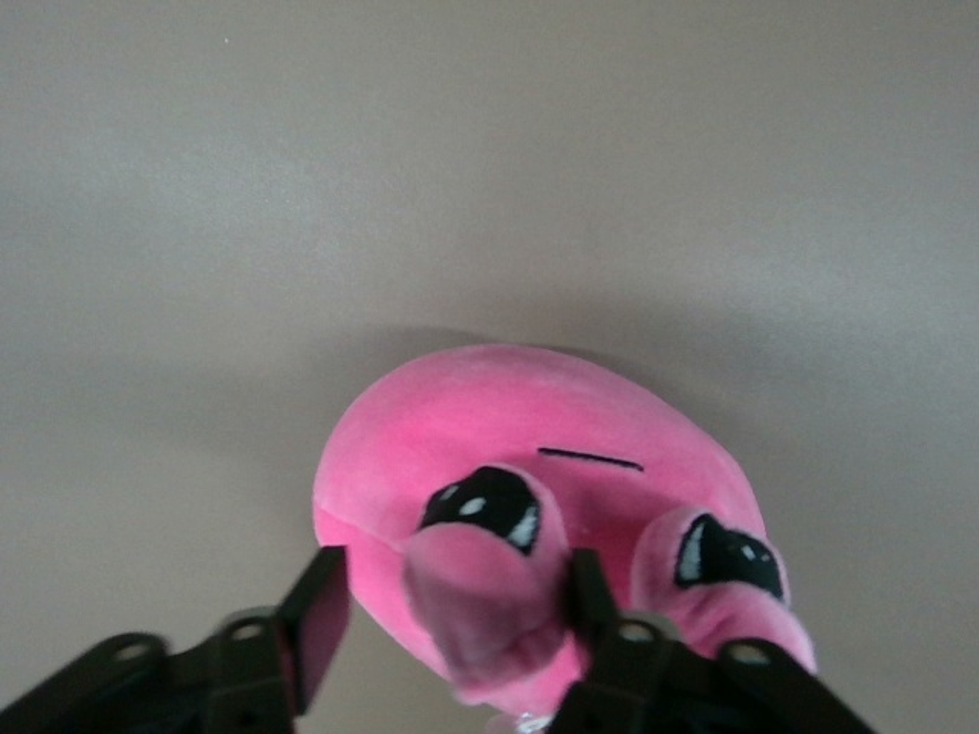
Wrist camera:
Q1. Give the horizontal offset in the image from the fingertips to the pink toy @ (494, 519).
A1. My estimate is 0.4 in right.

